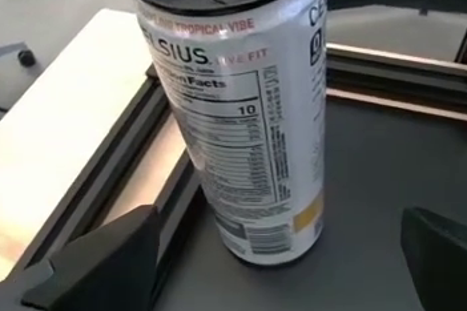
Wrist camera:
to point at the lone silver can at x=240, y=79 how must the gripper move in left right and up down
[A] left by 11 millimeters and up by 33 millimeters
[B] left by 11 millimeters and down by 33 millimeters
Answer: A
